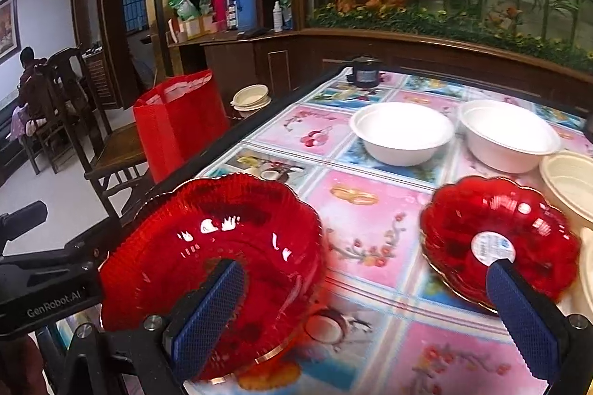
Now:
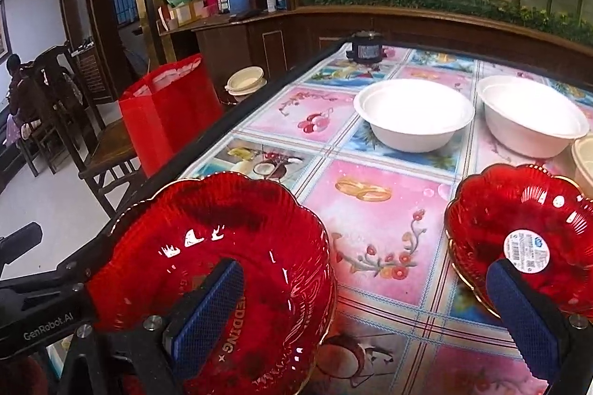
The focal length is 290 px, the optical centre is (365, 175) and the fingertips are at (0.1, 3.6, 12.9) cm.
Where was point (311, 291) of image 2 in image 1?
[306, 272]
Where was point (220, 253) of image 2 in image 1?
[230, 241]
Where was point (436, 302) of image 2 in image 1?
[411, 286]
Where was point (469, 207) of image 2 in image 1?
[442, 211]
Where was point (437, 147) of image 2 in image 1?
[420, 162]
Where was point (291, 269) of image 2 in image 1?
[291, 254]
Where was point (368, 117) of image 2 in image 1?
[361, 135]
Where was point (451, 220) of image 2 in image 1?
[426, 221]
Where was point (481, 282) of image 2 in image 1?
[451, 273]
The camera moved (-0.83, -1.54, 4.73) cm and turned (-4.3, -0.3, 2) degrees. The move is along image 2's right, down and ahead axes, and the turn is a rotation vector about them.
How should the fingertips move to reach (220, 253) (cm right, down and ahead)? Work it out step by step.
In image 1: (230, 241)
Lens distortion: noticeable, but triangulation still works here
Corrected for the turn = (230, 241) rotated by (4.3, 0.3, -2) degrees = (236, 223)
Shift in y = 223 - 253 = -30 px
Pixels from centre = 223 - 175 = 48 px
Depth = (focal length × move down - pixels from centre × move ahead) / shift = (290 × (-1.54) - 48 × 4.73) / (-30) = (-446.6 - 227.04) / (-30) = -673.64 / (-30) = 22.5 cm
Right of the camera ≈ -12.6 cm
Down from the camera ≈ 6.8 cm
Offset = (right, down, depth) - fingertips = (-12.6, 6.8, 22.5) - (0.1, 3.6, 12.9) = (-12.7, 3.2, 9.6) cm
Between the fingers? no
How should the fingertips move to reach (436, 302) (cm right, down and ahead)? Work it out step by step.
In image 1: (411, 286)
Lens distortion: too large to triangulate
Depth ≈ 18.5 cm
Right of the camera ≈ 5.0 cm
Down from the camera ≈ 8.8 cm
Offset = (right, down, depth) - fingertips = (5.0, 8.8, 18.5) - (0.1, 3.6, 12.9) = (4.9, 5.2, 5.6) cm
Between the fingers? no
